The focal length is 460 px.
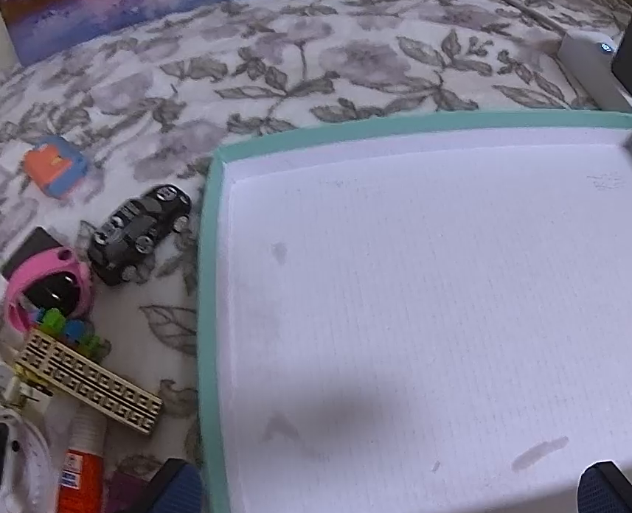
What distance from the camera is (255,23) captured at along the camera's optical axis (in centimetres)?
40.9

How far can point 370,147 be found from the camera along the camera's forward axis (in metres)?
0.274

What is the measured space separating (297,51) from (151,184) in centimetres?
16.8

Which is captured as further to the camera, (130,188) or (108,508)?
(130,188)

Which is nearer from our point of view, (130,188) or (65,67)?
(130,188)

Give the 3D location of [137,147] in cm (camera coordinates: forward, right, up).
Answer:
(32.7, -13.9, 8.8)

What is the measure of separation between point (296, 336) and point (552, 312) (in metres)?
0.133

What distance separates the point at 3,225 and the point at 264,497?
1.017 feet

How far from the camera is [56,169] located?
30.5 centimetres

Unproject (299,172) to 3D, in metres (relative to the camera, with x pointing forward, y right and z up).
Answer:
(0.282, -0.011, 0.053)

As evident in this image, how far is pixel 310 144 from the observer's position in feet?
0.884

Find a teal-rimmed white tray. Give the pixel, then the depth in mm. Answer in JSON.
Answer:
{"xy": [211, 327], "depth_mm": 208}

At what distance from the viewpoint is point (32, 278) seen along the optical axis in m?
0.216

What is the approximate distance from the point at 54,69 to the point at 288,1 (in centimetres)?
28.7

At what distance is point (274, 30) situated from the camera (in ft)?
1.283

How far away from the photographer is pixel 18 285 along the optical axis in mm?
216

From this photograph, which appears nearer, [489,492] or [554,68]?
[489,492]

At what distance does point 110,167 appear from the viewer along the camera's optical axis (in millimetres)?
321
